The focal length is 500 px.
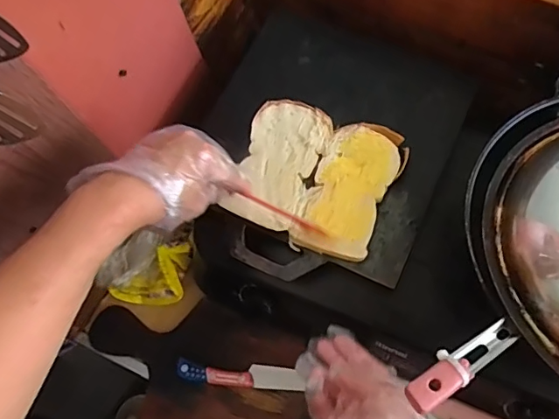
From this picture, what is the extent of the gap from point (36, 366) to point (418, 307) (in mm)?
510

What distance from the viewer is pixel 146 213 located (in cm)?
43.7

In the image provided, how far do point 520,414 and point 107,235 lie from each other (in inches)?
18.95

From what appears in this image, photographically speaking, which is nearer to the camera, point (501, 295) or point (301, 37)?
point (501, 295)

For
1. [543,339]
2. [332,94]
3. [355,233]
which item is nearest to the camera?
[543,339]

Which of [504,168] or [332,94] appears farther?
[332,94]

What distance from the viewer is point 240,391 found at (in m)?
0.654

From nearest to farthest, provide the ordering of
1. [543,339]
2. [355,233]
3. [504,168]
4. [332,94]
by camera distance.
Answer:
1. [543,339]
2. [504,168]
3. [355,233]
4. [332,94]

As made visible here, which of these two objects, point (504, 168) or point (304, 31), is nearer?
point (504, 168)

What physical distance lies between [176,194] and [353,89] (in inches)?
11.83

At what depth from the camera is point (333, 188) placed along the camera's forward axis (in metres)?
0.568

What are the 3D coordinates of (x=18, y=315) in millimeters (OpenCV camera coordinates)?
(-182, 75, 384)

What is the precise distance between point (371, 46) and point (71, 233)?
44.3 cm

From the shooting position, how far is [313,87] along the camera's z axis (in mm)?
638

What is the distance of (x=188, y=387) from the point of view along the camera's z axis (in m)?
0.668

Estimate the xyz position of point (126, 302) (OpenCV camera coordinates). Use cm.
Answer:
(-20.9, 12.8, 73.5)

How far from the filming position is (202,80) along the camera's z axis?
764mm

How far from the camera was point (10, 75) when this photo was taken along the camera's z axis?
0.452 metres

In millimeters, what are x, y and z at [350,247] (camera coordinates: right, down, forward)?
(78, 41, 539)

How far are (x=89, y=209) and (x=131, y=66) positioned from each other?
9.19 inches

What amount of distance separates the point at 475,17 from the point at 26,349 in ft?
1.883

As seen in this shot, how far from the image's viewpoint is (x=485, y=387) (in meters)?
0.572

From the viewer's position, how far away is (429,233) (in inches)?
28.05
